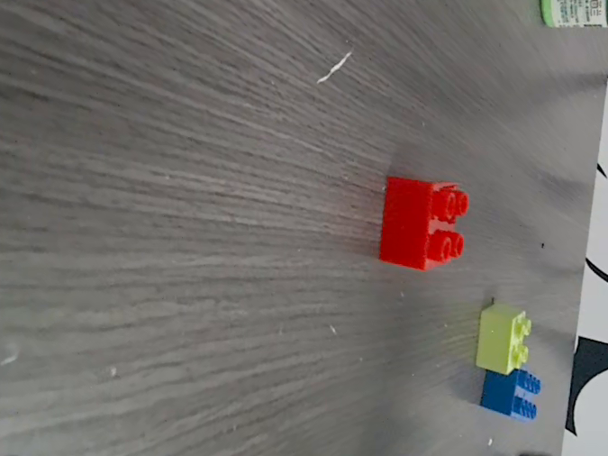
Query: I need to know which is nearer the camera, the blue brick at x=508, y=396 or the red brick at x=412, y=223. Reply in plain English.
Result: From the camera's viewpoint, the closer of the blue brick at x=508, y=396 and the red brick at x=412, y=223 is the red brick.
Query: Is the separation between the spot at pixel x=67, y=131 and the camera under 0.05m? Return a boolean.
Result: false
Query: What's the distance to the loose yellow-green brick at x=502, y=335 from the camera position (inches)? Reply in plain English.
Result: The range from the camera to the loose yellow-green brick at x=502, y=335 is 15.1in.
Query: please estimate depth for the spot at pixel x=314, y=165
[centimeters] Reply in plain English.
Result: The spot at pixel x=314, y=165 is at a depth of 19.3cm.
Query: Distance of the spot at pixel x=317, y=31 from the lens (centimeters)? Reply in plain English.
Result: The spot at pixel x=317, y=31 sits 18.3cm from the camera.
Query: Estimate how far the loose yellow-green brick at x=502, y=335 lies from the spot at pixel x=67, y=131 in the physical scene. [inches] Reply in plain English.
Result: The real-world distance between the spot at pixel x=67, y=131 and the loose yellow-green brick at x=502, y=335 is approximately 12.9in.
